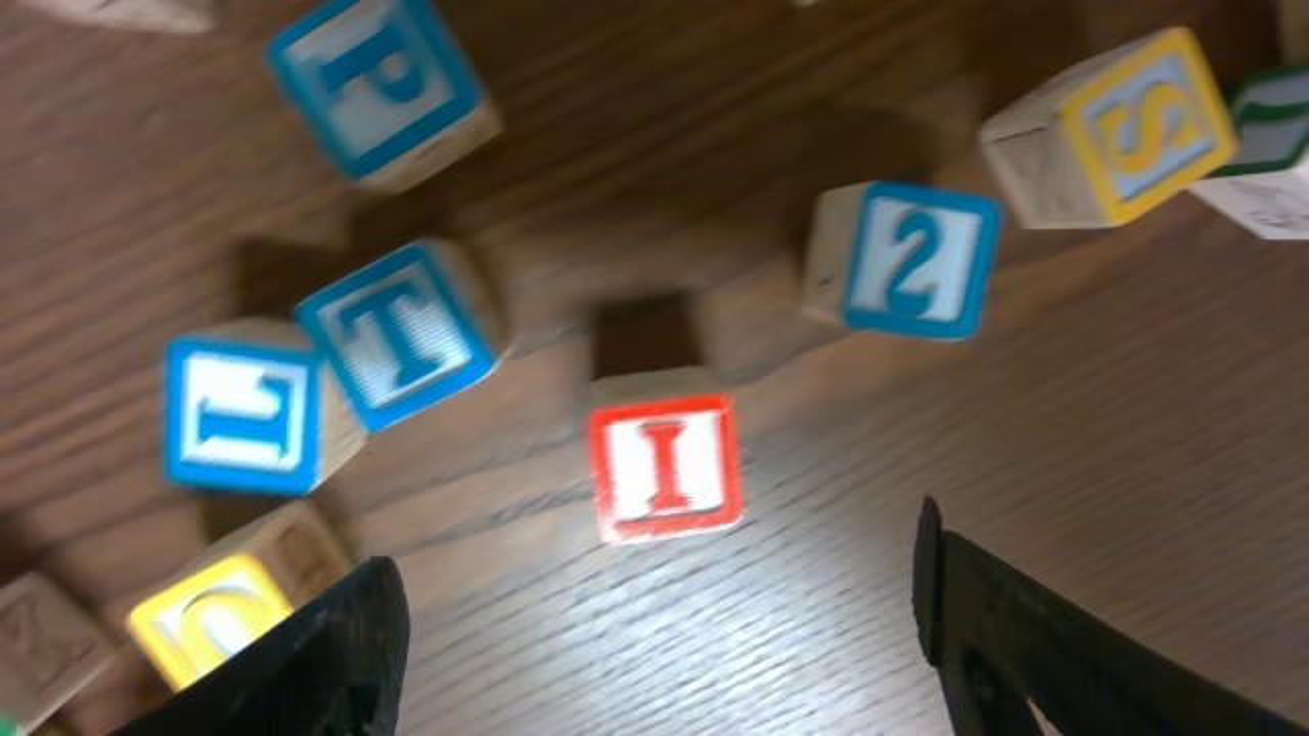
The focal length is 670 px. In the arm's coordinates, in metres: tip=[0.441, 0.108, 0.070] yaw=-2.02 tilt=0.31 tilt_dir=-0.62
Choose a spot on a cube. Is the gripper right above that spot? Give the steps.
Cube: pixel (1107, 142)
Where the gripper would land: (636, 502)
Offset right in the picture ~ 0.096 m
Offset up in the picture ~ 0.075 m
Picture right, in the arm's axes = (cos(yaw), sin(yaw)) = (cos(-2.02), sin(-2.02)) = (-0.434, -0.901)
Picture up, in the arm's axes = (-sin(yaw), cos(yaw)) = (0.901, -0.434)
Move = offset right * picture right + offset up * picture up = 0.096 * (-0.434, -0.901) + 0.075 * (0.901, -0.434) = (0.026, -0.119) m
New position = tip + move = (0.441, 0.108) + (0.026, -0.119) = (0.467, -0.011) m
Distance to move = sqrt(0.026**2 + (-0.119)**2) = 0.122 m
Lined up (within 0.02 m)? 0.122 >= 0.02, so no
